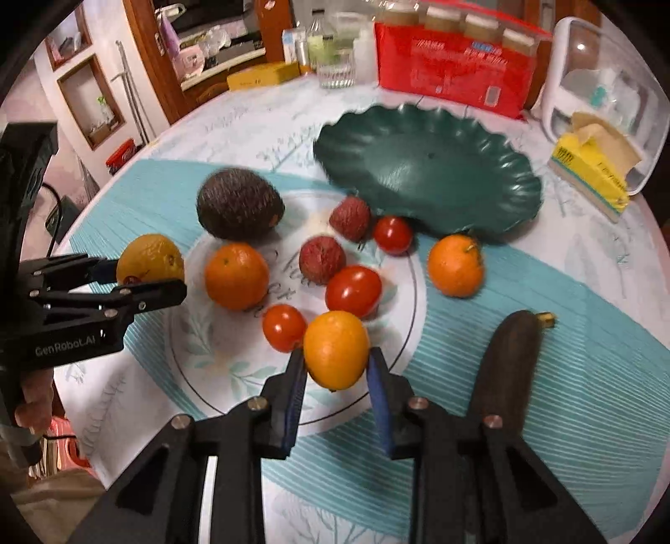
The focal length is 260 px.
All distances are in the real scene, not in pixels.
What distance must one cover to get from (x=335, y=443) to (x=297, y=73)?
75.2 cm

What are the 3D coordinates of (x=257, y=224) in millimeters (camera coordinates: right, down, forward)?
(-58, -47, 180)

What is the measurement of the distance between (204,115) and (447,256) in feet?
1.934

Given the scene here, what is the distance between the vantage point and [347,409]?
0.136 metres

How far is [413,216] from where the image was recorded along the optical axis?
0.166 metres

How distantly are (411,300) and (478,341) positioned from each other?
2.12 inches

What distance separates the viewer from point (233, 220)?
0.170 m

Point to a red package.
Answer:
[454, 76]

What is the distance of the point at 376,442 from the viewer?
0.407 ft

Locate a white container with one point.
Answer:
(603, 84)

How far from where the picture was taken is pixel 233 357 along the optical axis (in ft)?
0.513

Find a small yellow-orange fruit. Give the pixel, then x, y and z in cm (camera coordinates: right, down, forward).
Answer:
(336, 350), at (0.0, 2.7, 10.7)

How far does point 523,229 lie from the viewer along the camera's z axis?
0.613 feet

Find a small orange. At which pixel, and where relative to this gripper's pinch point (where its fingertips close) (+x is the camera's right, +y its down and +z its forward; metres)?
(456, 265), offset (0.071, -0.050, 0.013)

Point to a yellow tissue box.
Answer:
(593, 176)

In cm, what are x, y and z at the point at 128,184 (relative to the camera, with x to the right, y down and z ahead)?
(-37.6, -18.7, 32.0)

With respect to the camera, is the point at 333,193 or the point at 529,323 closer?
the point at 529,323

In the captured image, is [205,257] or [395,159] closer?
[205,257]

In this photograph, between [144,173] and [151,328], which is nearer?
[151,328]

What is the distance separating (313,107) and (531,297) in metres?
0.412

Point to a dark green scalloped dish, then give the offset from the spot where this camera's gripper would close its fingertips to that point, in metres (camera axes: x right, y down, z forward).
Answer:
(426, 166), offset (0.090, -0.159, 0.097)

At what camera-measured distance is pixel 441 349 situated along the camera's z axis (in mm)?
147

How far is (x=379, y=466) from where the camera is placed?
116mm
